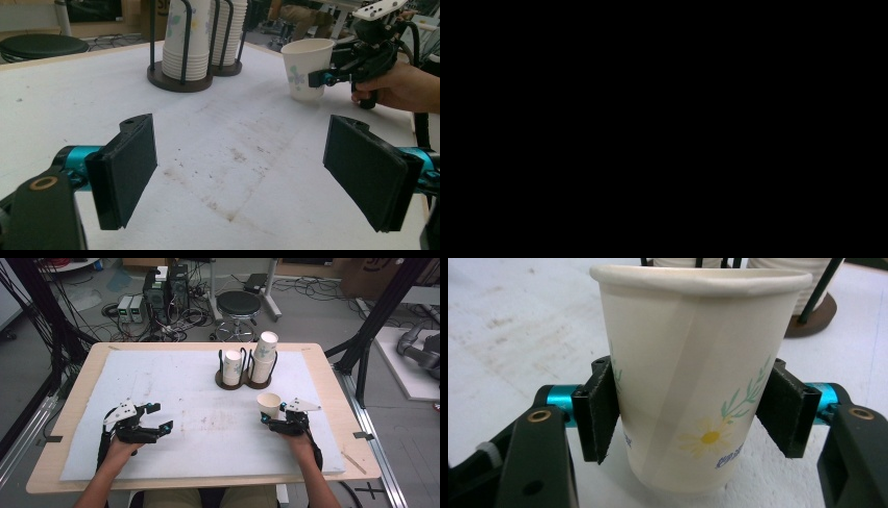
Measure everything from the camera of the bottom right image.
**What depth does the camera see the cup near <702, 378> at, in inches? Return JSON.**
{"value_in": 2}

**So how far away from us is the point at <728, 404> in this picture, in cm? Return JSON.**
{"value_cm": 7}

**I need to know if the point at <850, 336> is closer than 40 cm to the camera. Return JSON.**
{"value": true}

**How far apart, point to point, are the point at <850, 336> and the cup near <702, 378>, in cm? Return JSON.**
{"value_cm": 20}

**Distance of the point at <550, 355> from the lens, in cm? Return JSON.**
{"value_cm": 18}

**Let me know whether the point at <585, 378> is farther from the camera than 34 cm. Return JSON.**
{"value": false}

